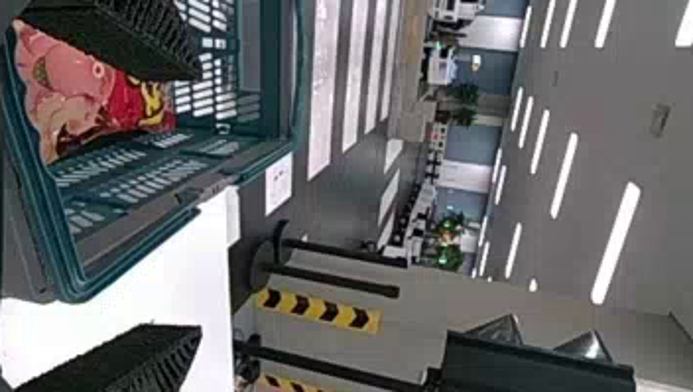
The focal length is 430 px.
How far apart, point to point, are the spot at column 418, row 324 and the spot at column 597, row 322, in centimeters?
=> Roughly 119.3cm.
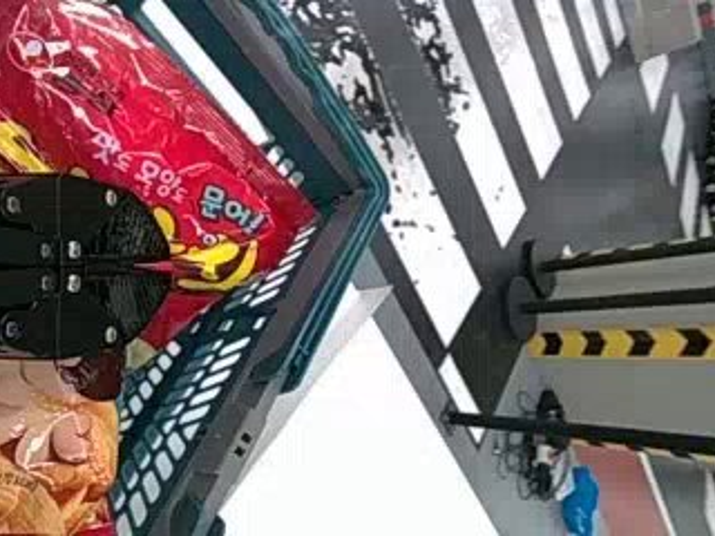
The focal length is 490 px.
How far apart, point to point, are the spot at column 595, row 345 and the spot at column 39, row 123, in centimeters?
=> Roughly 253.9cm.
